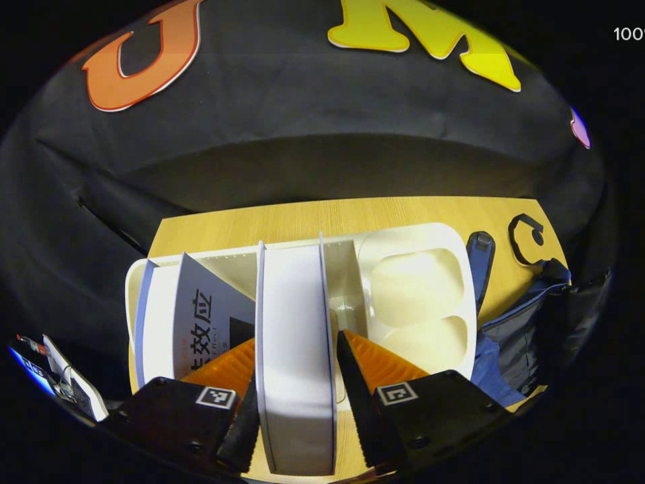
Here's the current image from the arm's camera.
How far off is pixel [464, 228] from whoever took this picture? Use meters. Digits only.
0.391
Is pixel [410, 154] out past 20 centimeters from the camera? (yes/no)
Yes.
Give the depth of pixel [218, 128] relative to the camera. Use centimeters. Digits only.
26.8
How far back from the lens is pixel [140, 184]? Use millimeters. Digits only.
333
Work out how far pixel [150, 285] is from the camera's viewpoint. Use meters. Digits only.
0.102
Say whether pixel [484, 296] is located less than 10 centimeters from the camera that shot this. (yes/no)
No.
